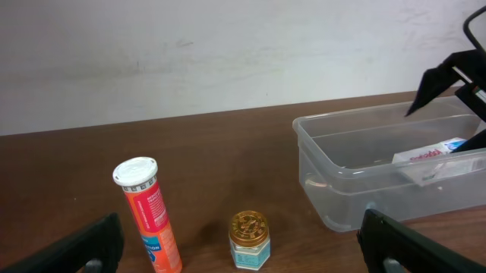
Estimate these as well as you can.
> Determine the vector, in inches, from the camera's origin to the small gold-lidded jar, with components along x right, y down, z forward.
[0.2, 3.4, 9.7]
